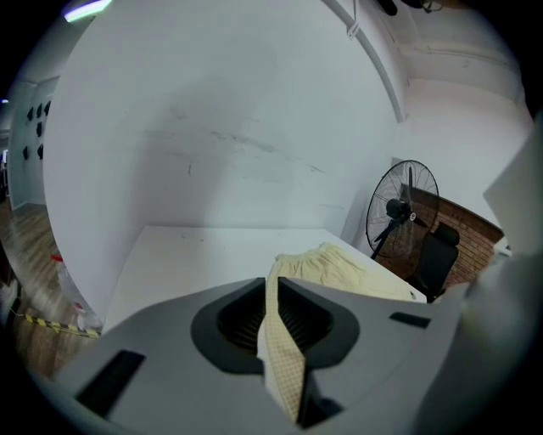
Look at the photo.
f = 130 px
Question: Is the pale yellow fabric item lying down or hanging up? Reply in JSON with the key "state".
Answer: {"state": "lying down"}

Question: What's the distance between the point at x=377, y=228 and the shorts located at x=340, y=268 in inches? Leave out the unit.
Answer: 30.7

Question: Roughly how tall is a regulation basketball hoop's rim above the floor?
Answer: A regulation basketball rim is 10 feet, or about 3.05 metres, above the floor.

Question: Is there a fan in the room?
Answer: Yes, there is a large fan on the right side of the room.

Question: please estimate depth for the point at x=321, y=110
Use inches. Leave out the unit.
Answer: 16.3

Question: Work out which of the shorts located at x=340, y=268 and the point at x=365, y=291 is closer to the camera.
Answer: point at x=365, y=291

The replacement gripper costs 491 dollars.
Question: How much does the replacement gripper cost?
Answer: 491 dollars

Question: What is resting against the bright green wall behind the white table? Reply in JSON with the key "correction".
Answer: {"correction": "The wall behind the table is white, not bright green."}

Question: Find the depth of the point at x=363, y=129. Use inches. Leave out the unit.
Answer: 23.6

